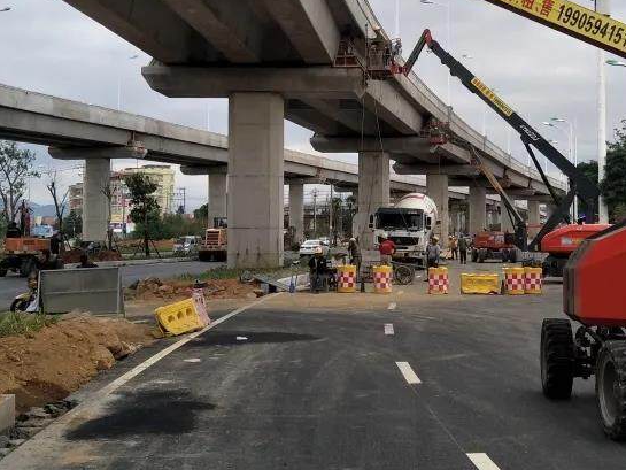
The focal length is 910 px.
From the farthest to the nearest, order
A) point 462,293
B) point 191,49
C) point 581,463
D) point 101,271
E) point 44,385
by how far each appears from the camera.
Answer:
point 191,49 > point 462,293 > point 101,271 > point 44,385 > point 581,463

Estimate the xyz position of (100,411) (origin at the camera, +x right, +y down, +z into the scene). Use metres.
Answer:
(-2.24, 1.87, 10.19)

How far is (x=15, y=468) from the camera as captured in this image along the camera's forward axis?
7840mm

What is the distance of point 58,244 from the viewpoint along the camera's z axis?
4588 cm

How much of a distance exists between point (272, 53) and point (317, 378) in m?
25.3

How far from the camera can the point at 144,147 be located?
63.6 metres

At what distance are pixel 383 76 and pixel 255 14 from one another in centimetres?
774

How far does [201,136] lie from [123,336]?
55652 millimetres

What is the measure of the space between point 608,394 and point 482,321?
12.2m

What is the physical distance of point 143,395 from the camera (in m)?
11.1

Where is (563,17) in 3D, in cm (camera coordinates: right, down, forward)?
(344, -299, 1205)

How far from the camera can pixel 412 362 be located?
13.7 metres

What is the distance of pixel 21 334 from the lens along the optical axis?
14.0m

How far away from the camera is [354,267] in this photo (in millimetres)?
30698

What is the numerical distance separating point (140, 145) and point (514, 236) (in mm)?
27742

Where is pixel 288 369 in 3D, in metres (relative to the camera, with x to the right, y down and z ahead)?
(-0.32, 1.88, 13.09)

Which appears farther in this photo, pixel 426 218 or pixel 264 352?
pixel 426 218

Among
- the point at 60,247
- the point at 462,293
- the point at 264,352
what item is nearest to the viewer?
the point at 264,352

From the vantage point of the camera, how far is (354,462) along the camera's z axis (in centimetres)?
762

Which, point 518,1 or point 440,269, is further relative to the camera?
point 440,269

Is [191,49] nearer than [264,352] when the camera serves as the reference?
No

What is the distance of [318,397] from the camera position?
10769mm

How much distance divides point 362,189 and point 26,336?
148 feet
